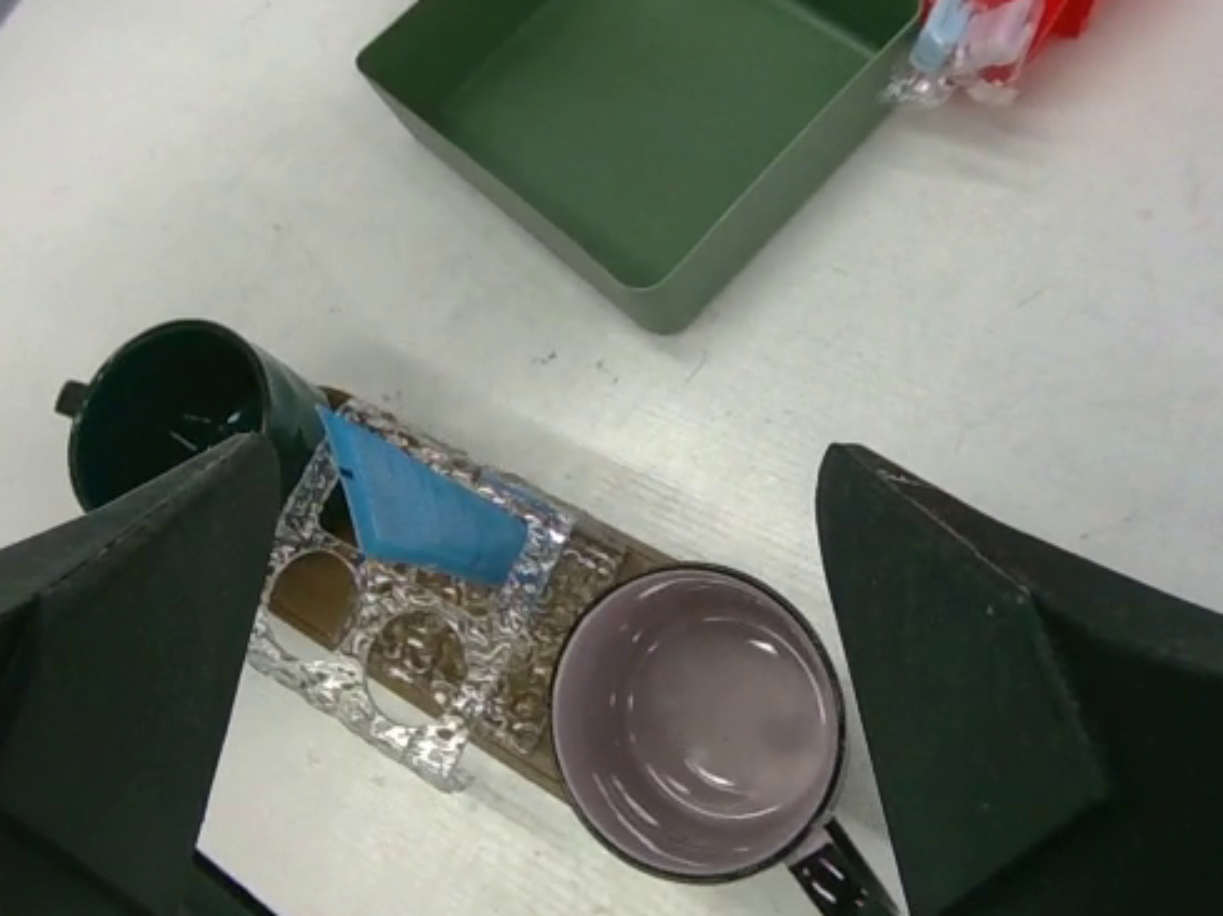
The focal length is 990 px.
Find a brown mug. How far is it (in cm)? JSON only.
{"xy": [699, 707], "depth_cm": 36.4}
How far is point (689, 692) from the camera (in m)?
0.37
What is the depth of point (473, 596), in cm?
32.7
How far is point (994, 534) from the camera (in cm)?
10.3
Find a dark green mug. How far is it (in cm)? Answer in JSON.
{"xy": [186, 386], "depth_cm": 42.6}
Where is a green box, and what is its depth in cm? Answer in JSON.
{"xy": [654, 61], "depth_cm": 50.9}
